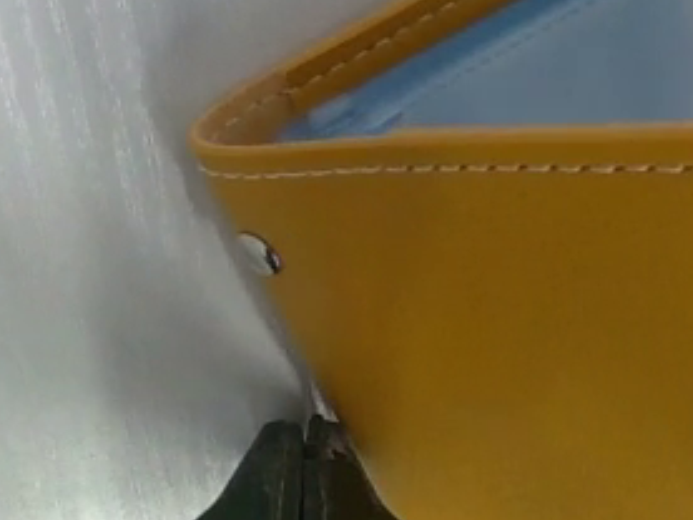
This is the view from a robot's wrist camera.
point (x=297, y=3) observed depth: 11.9 centimetres
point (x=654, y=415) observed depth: 10.7 centimetres
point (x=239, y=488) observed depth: 11.1 centimetres
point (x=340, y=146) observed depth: 10.5 centimetres
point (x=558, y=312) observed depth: 10.4 centimetres
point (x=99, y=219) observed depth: 12.2 centimetres
